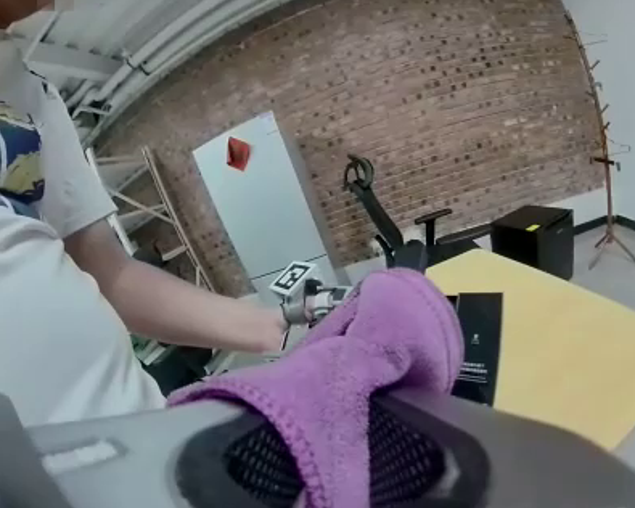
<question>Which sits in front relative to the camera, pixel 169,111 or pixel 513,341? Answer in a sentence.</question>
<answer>Pixel 513,341 is closer.</answer>
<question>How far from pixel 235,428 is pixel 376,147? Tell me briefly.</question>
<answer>Best guess: 184 centimetres.</answer>
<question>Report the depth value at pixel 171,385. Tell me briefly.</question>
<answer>Somewhere near 107 centimetres.</answer>
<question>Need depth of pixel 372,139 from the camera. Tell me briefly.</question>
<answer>Around 163 centimetres.</answer>
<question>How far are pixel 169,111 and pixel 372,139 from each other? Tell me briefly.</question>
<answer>approx 170 centimetres</answer>
